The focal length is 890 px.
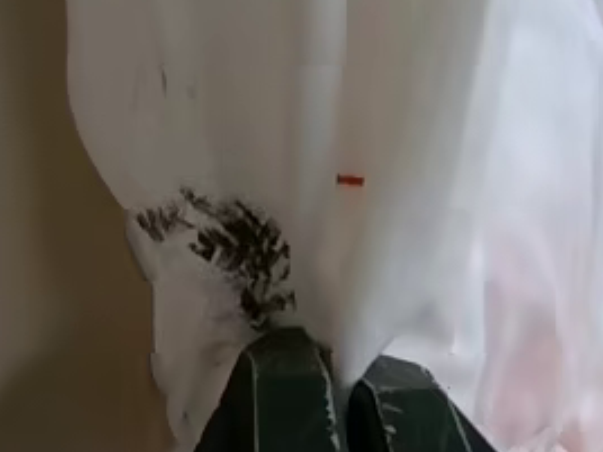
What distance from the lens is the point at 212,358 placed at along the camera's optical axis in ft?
0.31

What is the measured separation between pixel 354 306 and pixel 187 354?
0.89 inches

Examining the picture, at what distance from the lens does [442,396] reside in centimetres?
7.4

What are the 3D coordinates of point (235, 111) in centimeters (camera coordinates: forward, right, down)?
(8.5, -0.6, -1.1)

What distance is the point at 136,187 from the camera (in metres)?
0.09

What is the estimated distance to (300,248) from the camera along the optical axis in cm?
8.5

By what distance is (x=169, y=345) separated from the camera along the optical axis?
0.10m

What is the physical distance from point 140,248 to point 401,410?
0.04 metres

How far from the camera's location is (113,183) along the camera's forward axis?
9.4cm

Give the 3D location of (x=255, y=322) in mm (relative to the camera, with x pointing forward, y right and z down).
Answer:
(89, -5, 10)

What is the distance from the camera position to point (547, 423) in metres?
0.14

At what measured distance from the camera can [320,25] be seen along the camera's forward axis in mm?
78

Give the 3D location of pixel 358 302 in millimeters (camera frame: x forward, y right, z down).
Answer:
(82, 5, 7)

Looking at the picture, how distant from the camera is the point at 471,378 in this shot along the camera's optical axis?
105 mm
